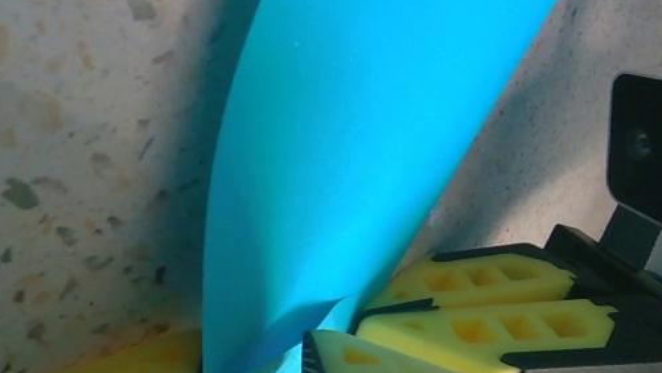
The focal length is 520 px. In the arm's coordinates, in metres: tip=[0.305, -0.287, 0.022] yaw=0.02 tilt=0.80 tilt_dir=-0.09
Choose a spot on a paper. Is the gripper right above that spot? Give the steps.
Paper: at (387, 111)
Spot straight below the gripper: (242, 336)
Gap right in the image ≈ 0.043 m
Gap up in the image ≈ 0.031 m
Image right, in the arm's axes = (cos(yaw), sin(yaw)) = (cos(0.02), sin(0.02)) = (1.000, 0.020)
Image up, in the arm's axes = (-sin(yaw), cos(yaw)) = (-0.020, 1.000)
Move = gap right × image right + gap up × image up = 0.043 × (1.000, 0.020) + 0.031 × (-0.020, 1.000) = (0.042, 0.032) m
New position = tip + move = (0.305, -0.287) + (0.042, 0.032) = (0.347, -0.255) m
Distance to move = √(0.042² + 0.032²) = 0.053 m
Lined up (within 0.02 m)? 0.053 ≥ 0.02, so no
